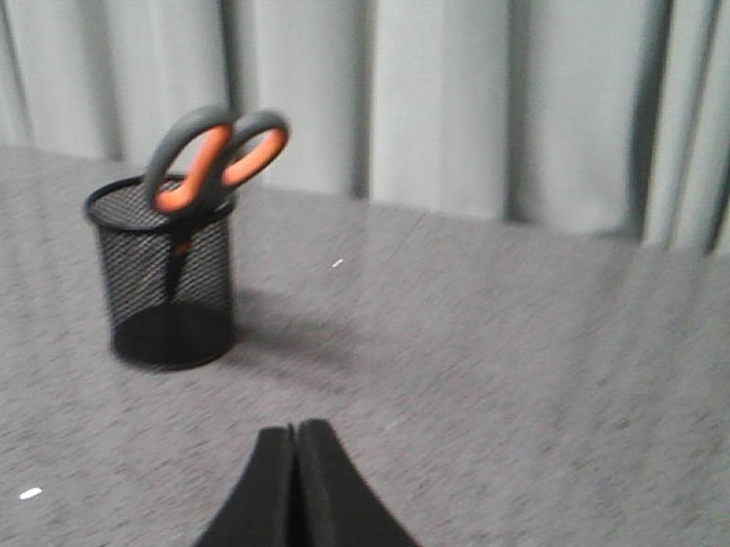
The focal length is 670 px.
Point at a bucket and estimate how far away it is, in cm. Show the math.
Position in the image: (172, 293)
Endpoints: (103, 272), (229, 273)
Size in the image = sqrt((229 - 103)^2 + (273 - 272)^2) = 126 px
Actual size ≈ 7.3 cm
Distance = focal length * actual size / size in the image = 670 * 7.3 / 126 = 38.8 cm
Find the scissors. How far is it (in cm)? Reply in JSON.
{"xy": [213, 157], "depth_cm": 33.1}
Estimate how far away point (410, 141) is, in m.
0.606
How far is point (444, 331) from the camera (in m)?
0.446
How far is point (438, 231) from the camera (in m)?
0.586
